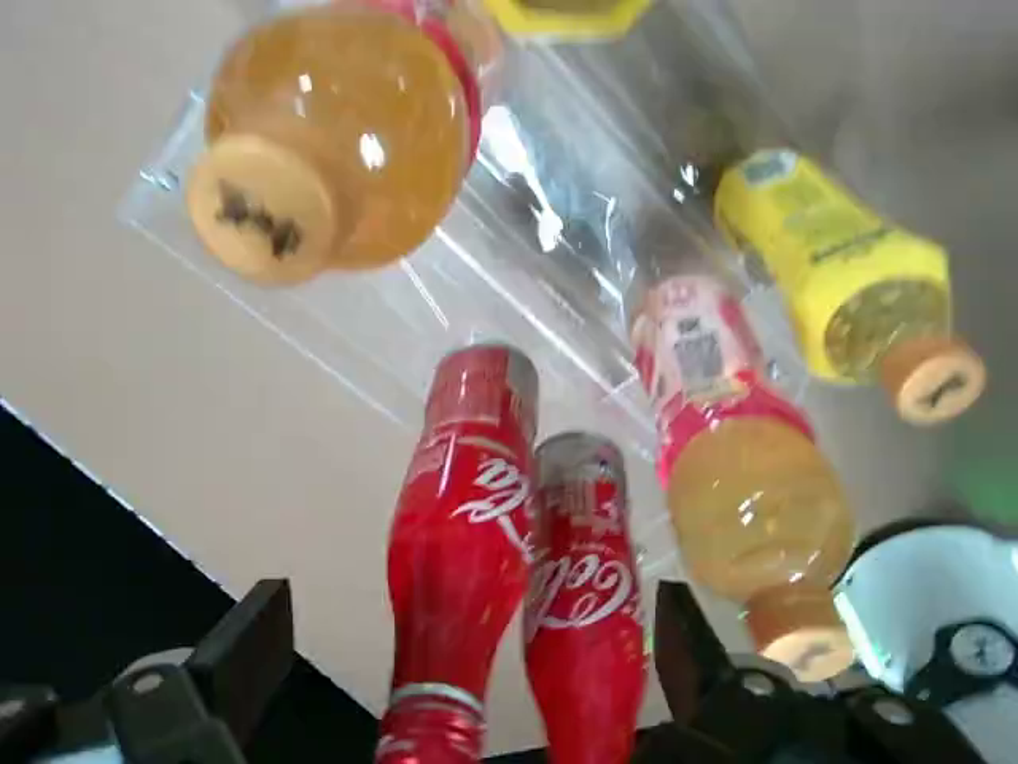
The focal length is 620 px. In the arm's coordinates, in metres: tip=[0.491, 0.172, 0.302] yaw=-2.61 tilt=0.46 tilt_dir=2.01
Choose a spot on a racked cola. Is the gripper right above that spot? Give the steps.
Racked cola: pixel (463, 557)
Going straight down, the gripper lands at: (526, 210)
Gap right in the picture ≈ -0.010 m
Gap up in the picture ≈ -0.027 m
Picture right, in the arm's axes = (cos(yaw), sin(yaw)) = (cos(-2.61), sin(-2.61)) = (-0.862, -0.507)
Picture up, in the arm's axes = (-sin(yaw), cos(yaw)) = (0.507, -0.862)
Move = gap right · picture right + gap up · picture up = -0.010 · (-0.862, -0.507) + (-0.027) · (0.507, -0.862) = (-0.005, 0.028) m
New position = tip + move = (0.491, 0.172) + (-0.005, 0.028) = (0.486, 0.200) m
Length of the move = √((-0.005)² + 0.028²) = 0.028 m
Lined up (within 0.02 m)? 0.028 ≥ 0.02, so no
